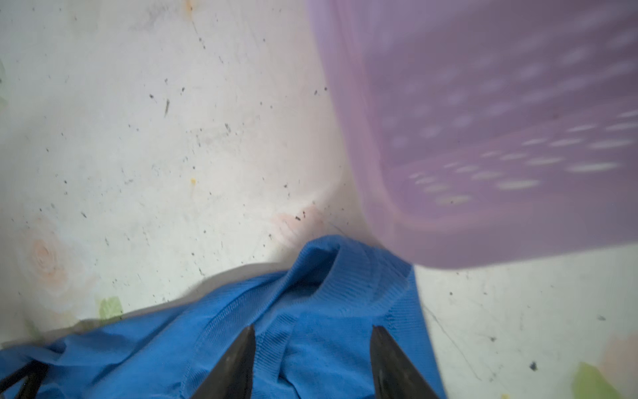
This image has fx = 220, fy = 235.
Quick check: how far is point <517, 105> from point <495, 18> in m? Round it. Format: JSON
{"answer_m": 0.04}
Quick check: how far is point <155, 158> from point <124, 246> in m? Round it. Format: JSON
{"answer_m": 0.09}
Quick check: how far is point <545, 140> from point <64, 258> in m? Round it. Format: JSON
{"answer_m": 0.39}
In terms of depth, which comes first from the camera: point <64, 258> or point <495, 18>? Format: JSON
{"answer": "point <495, 18>"}
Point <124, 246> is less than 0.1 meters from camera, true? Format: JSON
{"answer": false}
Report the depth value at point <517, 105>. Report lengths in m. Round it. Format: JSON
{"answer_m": 0.11}
